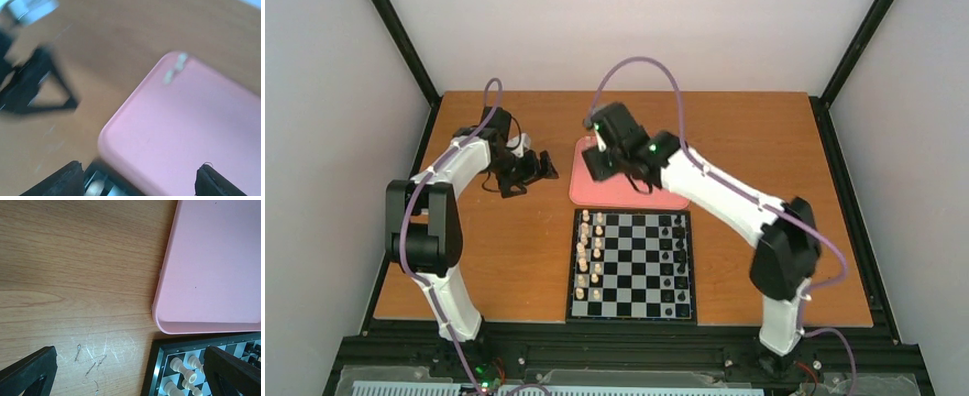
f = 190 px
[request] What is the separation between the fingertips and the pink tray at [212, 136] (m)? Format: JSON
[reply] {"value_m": 0.237}
